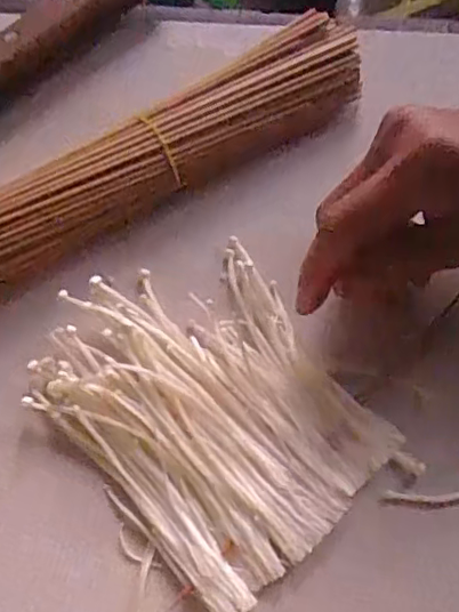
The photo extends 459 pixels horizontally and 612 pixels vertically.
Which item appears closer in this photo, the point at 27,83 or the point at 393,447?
the point at 393,447

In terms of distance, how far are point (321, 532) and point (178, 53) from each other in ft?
0.878

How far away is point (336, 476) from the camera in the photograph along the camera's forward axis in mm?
286

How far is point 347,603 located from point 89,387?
141 millimetres

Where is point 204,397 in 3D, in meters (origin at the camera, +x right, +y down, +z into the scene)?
(-0.011, 0.040, 0.293)

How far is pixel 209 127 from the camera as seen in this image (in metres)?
0.330

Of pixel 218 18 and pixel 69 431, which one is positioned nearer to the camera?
pixel 69 431

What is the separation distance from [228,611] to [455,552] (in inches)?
3.99

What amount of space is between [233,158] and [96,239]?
0.080 meters

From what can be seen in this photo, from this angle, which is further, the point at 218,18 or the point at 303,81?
the point at 218,18

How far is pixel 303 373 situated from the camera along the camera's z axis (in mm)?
301

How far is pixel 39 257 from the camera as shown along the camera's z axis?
304 millimetres

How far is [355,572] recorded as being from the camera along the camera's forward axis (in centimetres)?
28.1

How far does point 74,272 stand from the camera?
0.307 m

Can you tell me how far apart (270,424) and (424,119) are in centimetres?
13.7

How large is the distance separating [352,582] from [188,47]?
0.289m

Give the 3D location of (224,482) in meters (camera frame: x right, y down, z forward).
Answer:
(-0.002, 0.074, 0.280)

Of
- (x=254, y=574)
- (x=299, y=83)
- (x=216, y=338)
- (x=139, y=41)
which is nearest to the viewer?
(x=254, y=574)

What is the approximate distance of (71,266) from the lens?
0.308 meters

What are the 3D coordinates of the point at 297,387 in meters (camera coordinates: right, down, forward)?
(0.030, 0.036, 0.299)

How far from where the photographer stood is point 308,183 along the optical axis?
0.353 meters

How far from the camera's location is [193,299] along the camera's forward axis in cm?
31.4

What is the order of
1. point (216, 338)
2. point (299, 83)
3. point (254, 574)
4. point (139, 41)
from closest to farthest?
point (254, 574)
point (216, 338)
point (299, 83)
point (139, 41)
